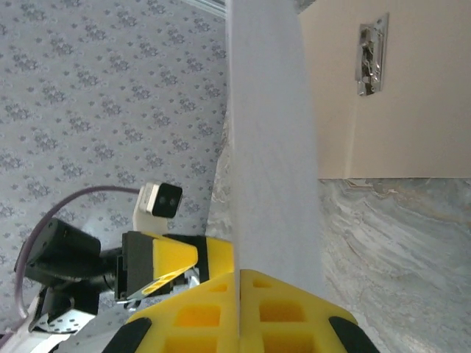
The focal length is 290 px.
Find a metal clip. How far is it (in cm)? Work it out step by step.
Position in the image: (373, 33)
Opposite edges: (367, 95), (374, 23)
Size in the image = √((374 - 367)² + (95 - 23)²) = 72 px
Real size ≈ 9.6 cm
Depth = focal length · real size / size in the image = 290 · 9.6 / 72 = 38.7 cm
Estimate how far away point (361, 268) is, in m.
0.335
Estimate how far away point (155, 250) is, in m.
0.253
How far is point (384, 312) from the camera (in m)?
0.301
